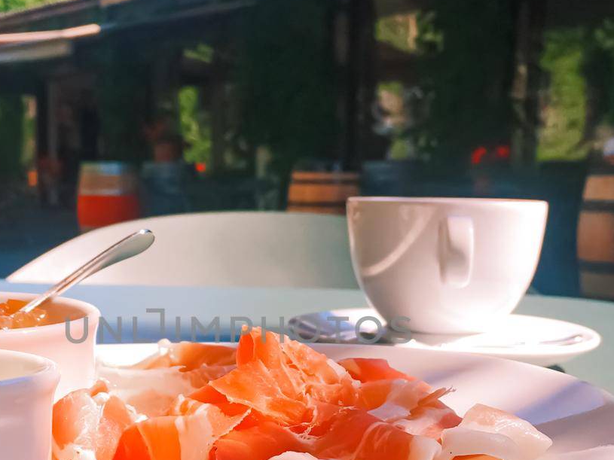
Find the distance between the white coffee cup at (446, 259) and the camera.
A. 6.3 cm B. 13.5 cm C. 28.9 cm D. 61.7 cm
Answer: D.
open gripper how much for the white coffee cup at (446, 259)?
A. 7.9 cm B. 12.8 cm
Answer: A.
How long would the white saucer at (487, 344) be if I held it up to a ruler?
A. 26.3 cm B. 18.3 cm C. 38.0 cm D. 12.7 cm
Answer: D.
Can you tell how far the white saucer at (487, 344) is from the camera?
A. 113.3 cm B. 57.7 cm
Answer: B.
What's the straight distance from the white saucer at (487, 344) over to the white coffee cup at (446, 259)?
A. 5.5 cm B. 8.4 cm C. 12.8 cm D. 19.5 cm
Answer: A.
